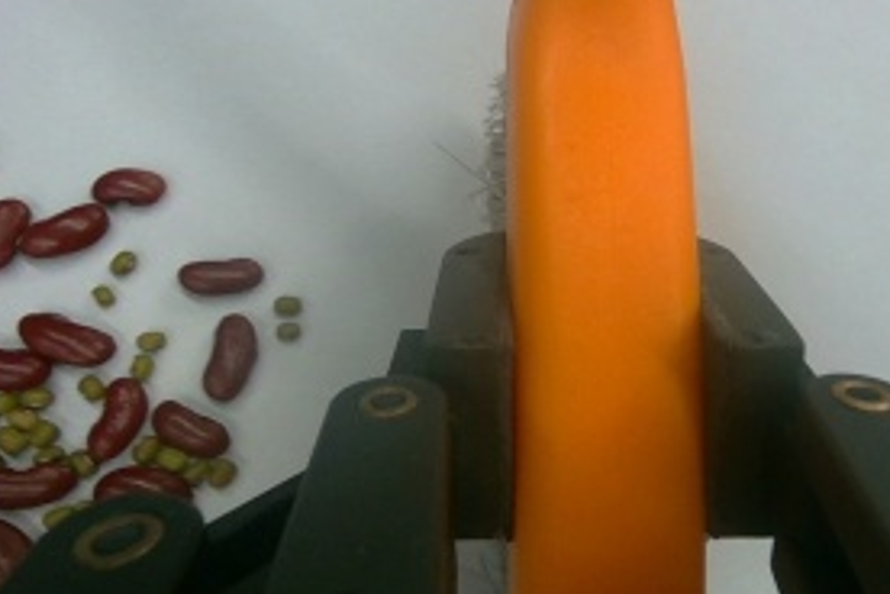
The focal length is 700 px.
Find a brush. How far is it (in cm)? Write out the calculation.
Position in the image: (598, 108)
Edge pixels: (511, 301), (698, 299)
Size in pixels = √((698 − 511)² + (301 − 299)²) = 187 px
True size ≈ 1.9 cm
Depth = focal length × true size ÷ size in pixels = 700 × 1.9 ÷ 187 = 7.1 cm
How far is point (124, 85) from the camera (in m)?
0.153
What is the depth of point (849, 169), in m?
0.208
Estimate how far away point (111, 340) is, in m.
0.137
